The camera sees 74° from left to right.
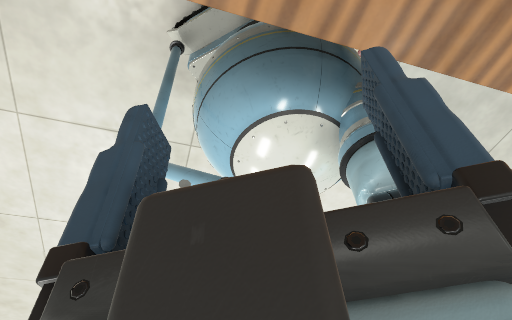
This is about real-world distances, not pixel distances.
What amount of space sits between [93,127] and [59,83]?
250 millimetres

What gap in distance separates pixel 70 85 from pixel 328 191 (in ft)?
4.789

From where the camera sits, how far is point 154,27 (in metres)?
1.335

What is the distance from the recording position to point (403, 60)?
50.0cm

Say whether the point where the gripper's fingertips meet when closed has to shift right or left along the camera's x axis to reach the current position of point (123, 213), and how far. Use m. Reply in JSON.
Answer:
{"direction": "left", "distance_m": 0.043}

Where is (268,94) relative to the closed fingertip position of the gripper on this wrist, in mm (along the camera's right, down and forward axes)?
(28, -124, 620)

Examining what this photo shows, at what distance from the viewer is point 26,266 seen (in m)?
2.417

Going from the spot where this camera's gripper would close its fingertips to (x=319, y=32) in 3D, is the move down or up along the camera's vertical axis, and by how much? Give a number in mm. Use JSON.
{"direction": "up", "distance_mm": 149}

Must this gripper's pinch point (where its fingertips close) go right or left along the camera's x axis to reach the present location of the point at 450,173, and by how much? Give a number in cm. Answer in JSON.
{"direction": "right", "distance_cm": 4.9}

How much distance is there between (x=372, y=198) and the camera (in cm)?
60.7

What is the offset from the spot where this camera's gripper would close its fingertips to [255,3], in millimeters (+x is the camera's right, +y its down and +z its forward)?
(-1, -175, 279)

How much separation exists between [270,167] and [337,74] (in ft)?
0.891

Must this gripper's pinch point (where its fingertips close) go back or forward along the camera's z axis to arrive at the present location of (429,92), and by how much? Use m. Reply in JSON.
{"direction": "back", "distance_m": 0.047}

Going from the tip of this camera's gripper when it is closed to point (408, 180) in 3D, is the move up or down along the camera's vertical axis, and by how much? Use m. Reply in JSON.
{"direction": "down", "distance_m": 0.033}

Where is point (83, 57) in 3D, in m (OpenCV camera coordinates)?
(-0.713, -0.423, 1.403)

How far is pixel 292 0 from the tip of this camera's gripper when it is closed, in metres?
0.334

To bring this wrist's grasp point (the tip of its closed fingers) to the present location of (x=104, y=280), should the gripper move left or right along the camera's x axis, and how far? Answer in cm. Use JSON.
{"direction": "left", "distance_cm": 3.4}

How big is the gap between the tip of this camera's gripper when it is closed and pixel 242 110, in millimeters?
648

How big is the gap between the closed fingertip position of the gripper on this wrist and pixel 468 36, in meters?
0.466

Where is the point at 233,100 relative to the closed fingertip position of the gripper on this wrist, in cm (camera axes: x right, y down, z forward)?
(-5.4, -11.5, 65.0)
